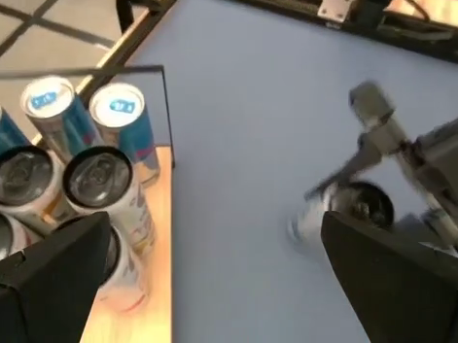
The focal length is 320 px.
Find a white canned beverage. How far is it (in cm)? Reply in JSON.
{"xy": [23, 191], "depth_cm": 23.2}
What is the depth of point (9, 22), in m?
1.949
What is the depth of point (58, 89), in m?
0.307
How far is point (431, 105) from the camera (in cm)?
52.6
